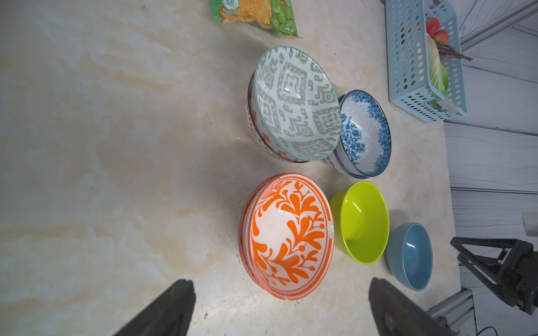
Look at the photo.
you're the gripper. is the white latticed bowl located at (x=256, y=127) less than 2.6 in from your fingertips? Nope
